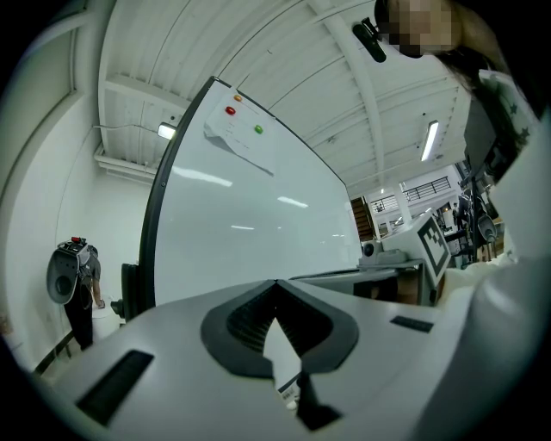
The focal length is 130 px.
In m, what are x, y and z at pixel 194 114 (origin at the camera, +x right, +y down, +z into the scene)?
(-0.175, -0.223, 0.207)

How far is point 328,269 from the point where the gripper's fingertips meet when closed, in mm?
397

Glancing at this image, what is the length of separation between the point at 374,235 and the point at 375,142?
9.349 feet

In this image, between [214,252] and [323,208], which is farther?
[323,208]

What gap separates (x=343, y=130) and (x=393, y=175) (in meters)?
2.43

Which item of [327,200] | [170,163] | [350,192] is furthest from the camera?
[350,192]

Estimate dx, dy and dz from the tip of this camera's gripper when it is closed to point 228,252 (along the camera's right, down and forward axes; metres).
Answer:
(-0.085, 0.003, 0.093)

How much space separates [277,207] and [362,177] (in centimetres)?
361.1

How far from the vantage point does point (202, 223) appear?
0.18 metres

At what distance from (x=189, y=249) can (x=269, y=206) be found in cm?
18.9

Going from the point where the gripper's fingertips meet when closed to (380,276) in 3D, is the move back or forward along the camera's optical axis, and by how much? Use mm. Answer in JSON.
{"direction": "back", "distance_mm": 19}

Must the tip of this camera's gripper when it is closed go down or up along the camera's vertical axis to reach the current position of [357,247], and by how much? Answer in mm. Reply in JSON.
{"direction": "down", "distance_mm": 159}

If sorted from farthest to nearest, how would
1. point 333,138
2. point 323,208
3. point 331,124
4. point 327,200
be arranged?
point 333,138, point 331,124, point 327,200, point 323,208

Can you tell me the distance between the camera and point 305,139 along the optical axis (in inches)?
76.31

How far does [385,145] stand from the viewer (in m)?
1.90

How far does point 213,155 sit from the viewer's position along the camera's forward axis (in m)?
0.23

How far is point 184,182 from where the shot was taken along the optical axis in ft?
0.58

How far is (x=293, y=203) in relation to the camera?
37.7 centimetres

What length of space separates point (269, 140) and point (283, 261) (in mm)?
365

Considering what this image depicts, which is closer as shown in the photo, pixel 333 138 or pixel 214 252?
pixel 214 252

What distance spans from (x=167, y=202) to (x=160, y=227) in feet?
0.12

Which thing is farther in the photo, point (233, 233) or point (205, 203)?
point (233, 233)

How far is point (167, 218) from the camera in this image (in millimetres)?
149

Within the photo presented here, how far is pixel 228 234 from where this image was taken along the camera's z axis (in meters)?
0.21

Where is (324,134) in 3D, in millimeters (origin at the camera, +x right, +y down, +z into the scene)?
(791, -1373, 1833)

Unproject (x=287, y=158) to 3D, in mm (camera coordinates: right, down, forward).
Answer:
(44, -216, 434)

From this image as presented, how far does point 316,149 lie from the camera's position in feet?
7.04
